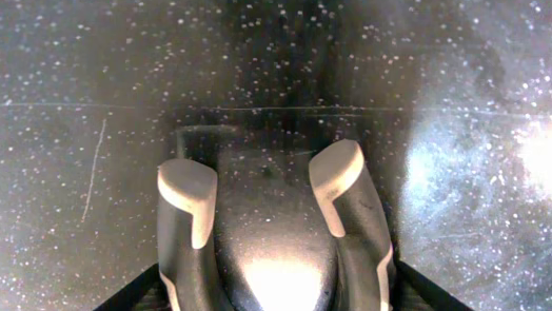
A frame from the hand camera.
Q1. Checking: how far is the spot at (45, 302) from my camera right now? Answer in a sentence.
A1. The camera sees the spot at (45, 302) at a depth of 101 mm.

Q2. Does the gap between the lens and the spot at (185, 150) exceed 50 mm?
A2. Yes

Q3. Straight-line distance, the spot at (268, 167) to the spot at (47, 277)? Answer in a sentence.
A3. The straight-line distance between the spot at (268, 167) and the spot at (47, 277) is 73 mm.

Q4. How far off is the spot at (525, 136) from whoever took this picture? Answer in a sentence.
A4. The spot at (525, 136) lies at roughly 83 mm from the camera.

Q5. Estimate the distance from the camera to the spot at (390, 178). Answer in a sentence.
A5. The range from the camera to the spot at (390, 178) is 87 mm.

Q6. Quick one: depth of the spot at (52, 264)? Answer in a sentence.
A6. Seen from the camera, the spot at (52, 264) lies at a depth of 96 mm.

